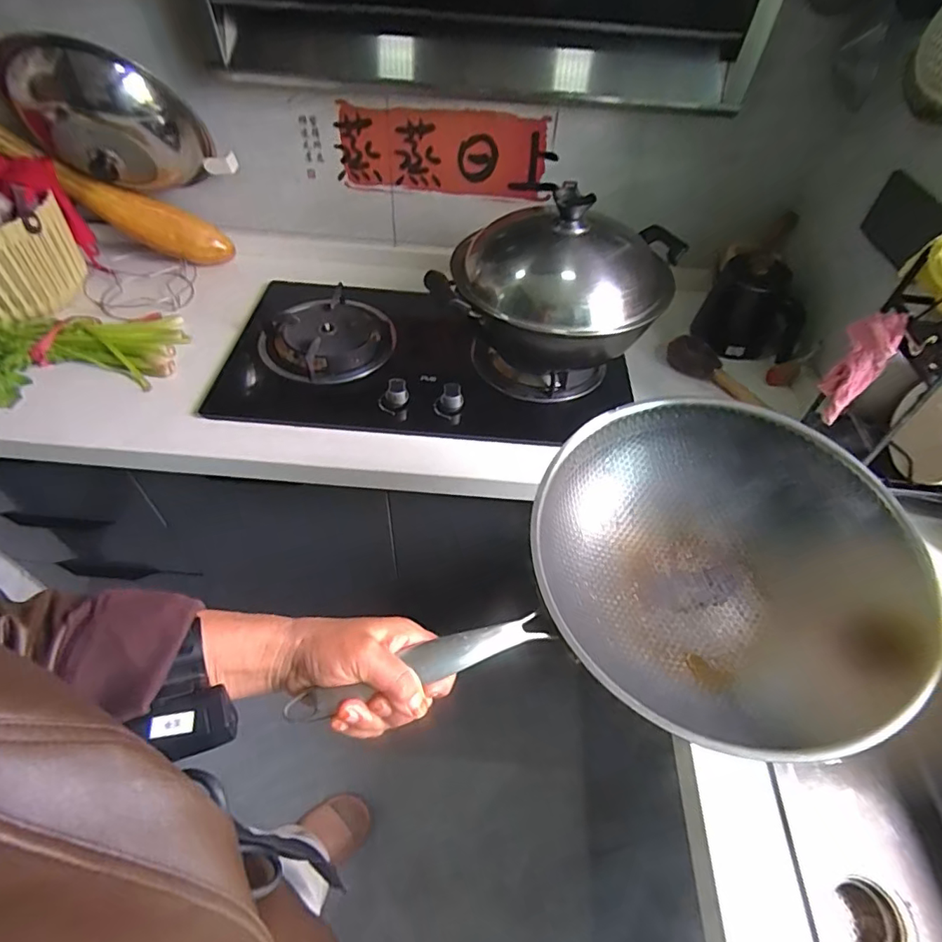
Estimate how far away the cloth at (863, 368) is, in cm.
70.3
